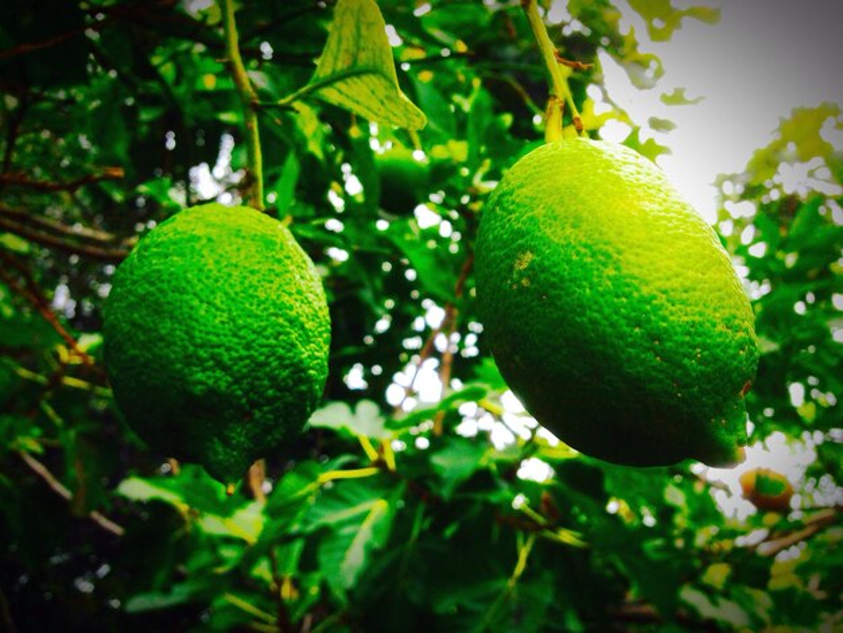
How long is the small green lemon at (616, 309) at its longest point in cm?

8.6

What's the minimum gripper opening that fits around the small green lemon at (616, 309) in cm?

6.0

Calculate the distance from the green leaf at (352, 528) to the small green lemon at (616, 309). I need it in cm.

18.9

